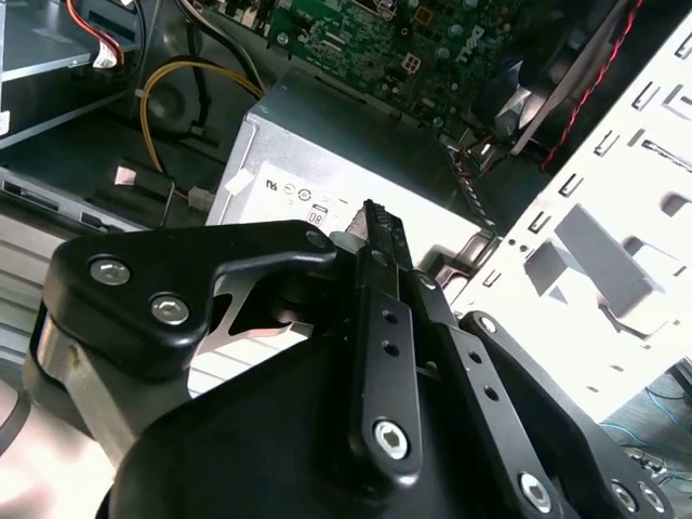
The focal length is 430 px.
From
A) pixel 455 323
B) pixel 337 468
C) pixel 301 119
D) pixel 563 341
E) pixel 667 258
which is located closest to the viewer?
pixel 337 468

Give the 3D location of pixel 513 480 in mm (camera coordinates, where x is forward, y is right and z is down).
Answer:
(65, 26, 34)

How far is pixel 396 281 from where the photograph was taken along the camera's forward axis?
0.12 m

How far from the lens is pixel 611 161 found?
186 millimetres

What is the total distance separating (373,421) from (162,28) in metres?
0.34

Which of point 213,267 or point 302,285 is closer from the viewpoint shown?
point 213,267

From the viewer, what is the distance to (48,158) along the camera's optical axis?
0.24m

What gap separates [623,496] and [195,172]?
0.32 m

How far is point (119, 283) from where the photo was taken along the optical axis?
7.5 cm

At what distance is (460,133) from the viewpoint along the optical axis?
0.34 metres

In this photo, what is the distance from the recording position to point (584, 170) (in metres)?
0.19

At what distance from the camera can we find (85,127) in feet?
0.98

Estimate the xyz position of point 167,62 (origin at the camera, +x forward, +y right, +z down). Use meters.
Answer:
(0.286, -0.120, -0.130)

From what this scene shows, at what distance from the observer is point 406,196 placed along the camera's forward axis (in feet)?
0.71

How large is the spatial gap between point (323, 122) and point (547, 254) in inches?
10.28

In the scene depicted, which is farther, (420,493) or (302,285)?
(302,285)

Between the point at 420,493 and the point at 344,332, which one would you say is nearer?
the point at 420,493

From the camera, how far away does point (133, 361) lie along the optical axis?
0.07 m

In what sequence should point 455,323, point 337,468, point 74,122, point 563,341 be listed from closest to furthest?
point 337,468 < point 455,323 < point 74,122 < point 563,341

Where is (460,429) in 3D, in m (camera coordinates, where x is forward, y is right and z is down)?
(0.079, 0.021, 0.032)

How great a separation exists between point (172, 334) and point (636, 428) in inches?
86.17

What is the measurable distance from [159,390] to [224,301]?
0.03m

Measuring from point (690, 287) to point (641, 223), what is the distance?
10.8cm
